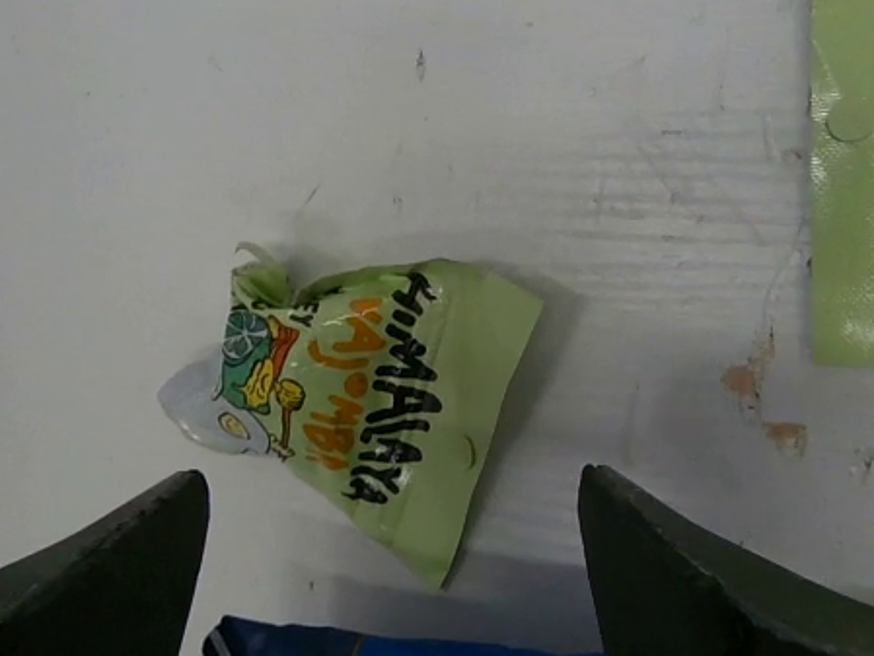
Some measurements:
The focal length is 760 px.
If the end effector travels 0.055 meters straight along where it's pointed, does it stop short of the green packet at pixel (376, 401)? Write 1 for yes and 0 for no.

0

